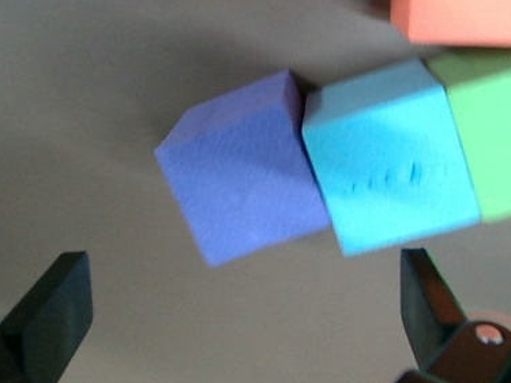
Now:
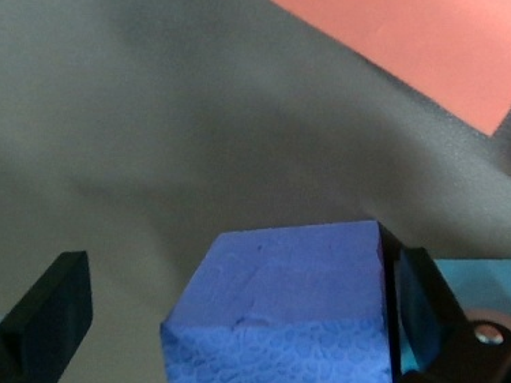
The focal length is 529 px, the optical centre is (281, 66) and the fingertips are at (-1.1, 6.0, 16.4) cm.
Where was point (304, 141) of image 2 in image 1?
[225, 30]
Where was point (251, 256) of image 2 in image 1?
[208, 110]
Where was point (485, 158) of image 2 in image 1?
[346, 6]
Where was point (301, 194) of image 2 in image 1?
[234, 68]
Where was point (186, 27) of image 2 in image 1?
out of view
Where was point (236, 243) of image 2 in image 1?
[198, 109]
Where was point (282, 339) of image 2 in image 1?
[227, 133]
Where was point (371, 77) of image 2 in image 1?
out of view
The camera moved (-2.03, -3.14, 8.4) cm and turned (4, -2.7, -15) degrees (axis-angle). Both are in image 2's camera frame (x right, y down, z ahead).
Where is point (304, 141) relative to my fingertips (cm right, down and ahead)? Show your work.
Same point in image 1: (225, 30)
Lens distortion: small
Corrected for the turn = (225, 30) rotated by (-4, 2.7, 15) degrees = (256, 57)
Parallax in y = 57 - 141 = -84 px
Pixels from centre = 57 - 66 = -9 px
Depth = (focal length · move down - pixels from centre · move ahead) / parallax = (529 · (-3.14) - (-9) · 8.4) / (-84) = (-1661.06 - (-75.6)) / (-84) = -1585.46 / (-84) = 18.9 cm
Right of the camera = (x - centre x) · depth / focal length = (304 - 281) · 18.9 / 529 = 0.8 cm
Down from the camera = (y - centre y) · depth / focal length = (141 - 66) · 18.9 / 529 = 2.7 cm
From the fingertips = (right, down, depth) - fingertips = (0.8, 2.7, 18.9) - (-1.1, 6.0, 16.4) = (1.9, -3.3, 2.5) cm
If I closed now, would that point be between the fingertips? no
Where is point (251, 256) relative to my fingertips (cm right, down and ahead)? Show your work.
Same point in image 1: (208, 110)
Lens distortion: small
Corrected for the turn = (208, 110) rotated by (-4, 2.7, 15) degrees = (219, 129)
Parallax in y = 129 - 256 = -127 px
Pixels from centre = 129 - 66 = 63 px
Depth = (focal length · move down - pixels from centre · move ahead) / parallax = (529 · (-3.14) - 63 · 8.4) / (-127) = (-1661.06 - 529.2) / (-127) = -2190.26 / (-127) = 17.2 cm
Right of the camera = (x - centre x) · depth / focal length = (251 - 281) · 17.2 / 529 = -1.0 cm
Down from the camera = (y - centre y) · depth / focal length = (256 - 66) · 17.2 / 529 = 6.2 cm
From the fingertips = (right, down, depth) - fingertips = (-1.0, 6.2, 17.2) - (-1.1, 6.0, 16.4) = (0.1, 0.2, 0.8) cm
If I closed now, would that point be between the fingertips? maybe
